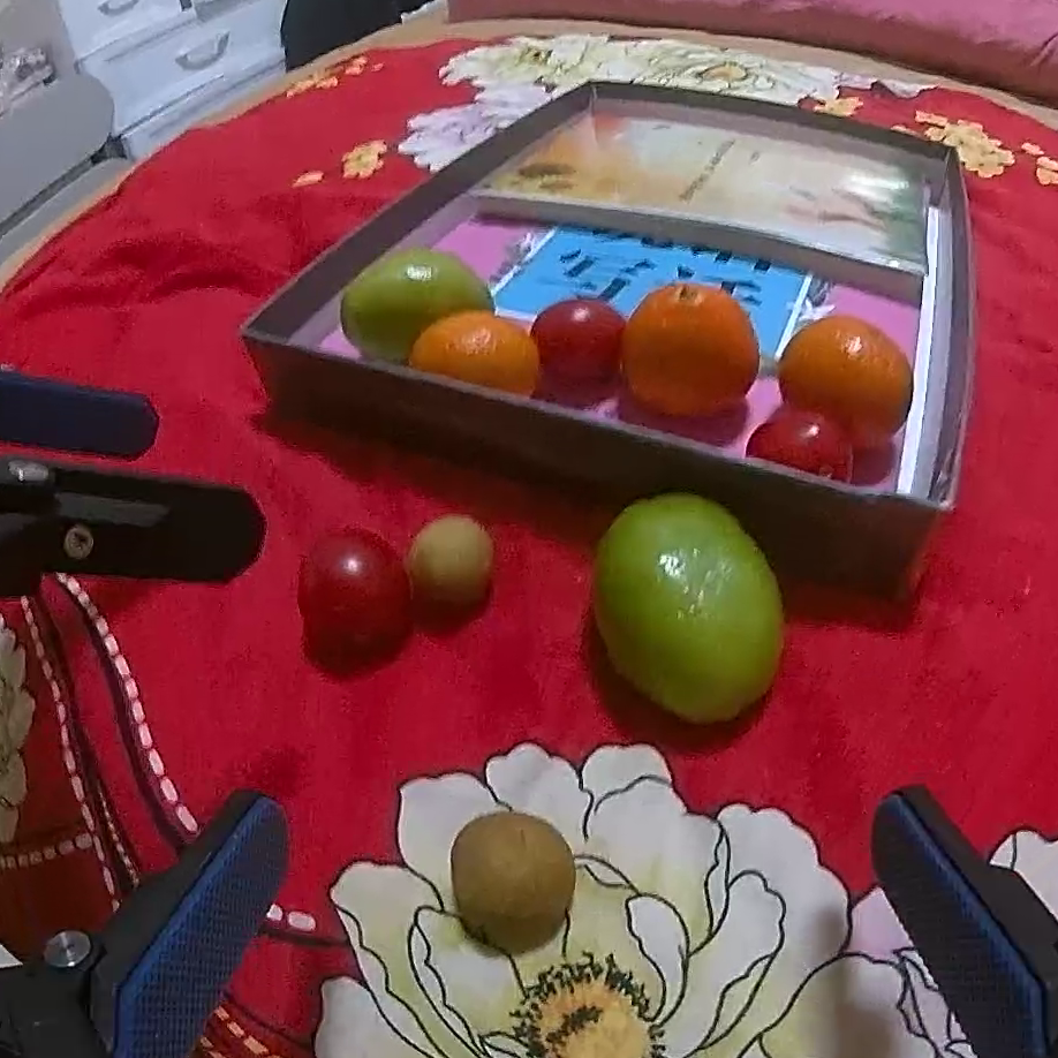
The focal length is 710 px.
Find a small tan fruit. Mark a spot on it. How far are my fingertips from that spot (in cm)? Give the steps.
Where the fingertips would meet: at (590, 785), depth ≈ 12.9 cm
Small tan fruit: at (452, 561), depth ≈ 17.9 cm
Ahead = object depth - fingertip depth = 17.9 - 12.9 = 5.0 cm
Right of the fingertips ≈ -3.5 cm
Down from the fingertips ≈ -4.4 cm
Distance = √(ahead² + right² + down²) = √(5.0² + (-3.5)² + (-4.4)²) = 7.5 cm
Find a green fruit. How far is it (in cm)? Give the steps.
Location: (688, 605)
Edges: (688, 495), (688, 723)
Size in pixels = 723 - 495 = 228 px
Real size ≈ 5.3 cm
Distance = focal length · real size / size in pixels = 710 · 5.3 / 228 = 16.5 cm
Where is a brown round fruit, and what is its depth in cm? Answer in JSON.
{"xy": [511, 877], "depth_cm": 13.1}
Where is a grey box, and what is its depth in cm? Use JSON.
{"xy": [592, 465], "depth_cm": 18.6}
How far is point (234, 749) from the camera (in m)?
0.165
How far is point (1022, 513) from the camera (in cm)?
18.5
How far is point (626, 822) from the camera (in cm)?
15.2
